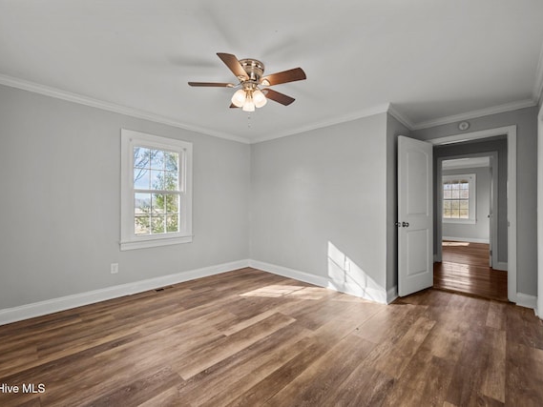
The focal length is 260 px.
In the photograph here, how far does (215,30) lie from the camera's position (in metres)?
1.89

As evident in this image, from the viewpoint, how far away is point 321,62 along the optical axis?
91.6 inches

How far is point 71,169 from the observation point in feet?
9.75

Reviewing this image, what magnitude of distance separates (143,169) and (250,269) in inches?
99.8

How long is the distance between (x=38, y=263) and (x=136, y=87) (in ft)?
7.17

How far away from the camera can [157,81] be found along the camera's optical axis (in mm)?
2666

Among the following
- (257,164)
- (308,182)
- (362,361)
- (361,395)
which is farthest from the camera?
(257,164)

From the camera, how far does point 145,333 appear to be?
247cm

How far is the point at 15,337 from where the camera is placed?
231cm

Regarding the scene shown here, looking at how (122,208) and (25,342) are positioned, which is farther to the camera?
(122,208)

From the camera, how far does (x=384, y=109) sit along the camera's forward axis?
330cm

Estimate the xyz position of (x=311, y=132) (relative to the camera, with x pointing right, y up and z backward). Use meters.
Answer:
(0.62, 1.11, -4.12)

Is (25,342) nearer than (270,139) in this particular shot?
Yes

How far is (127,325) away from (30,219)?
1542 millimetres

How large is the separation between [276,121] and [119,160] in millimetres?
2247

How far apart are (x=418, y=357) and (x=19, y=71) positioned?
172 inches

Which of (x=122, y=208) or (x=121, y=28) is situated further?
(x=122, y=208)

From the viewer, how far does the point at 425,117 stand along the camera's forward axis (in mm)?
3741

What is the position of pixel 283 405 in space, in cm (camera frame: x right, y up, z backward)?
(7, -124, -161)

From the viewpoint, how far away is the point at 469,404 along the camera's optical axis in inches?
65.3

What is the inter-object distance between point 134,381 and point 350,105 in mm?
3498

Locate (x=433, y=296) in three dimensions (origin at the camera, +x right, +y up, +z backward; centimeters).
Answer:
(213, -123, -352)

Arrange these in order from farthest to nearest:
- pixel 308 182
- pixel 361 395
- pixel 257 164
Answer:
pixel 257 164, pixel 308 182, pixel 361 395
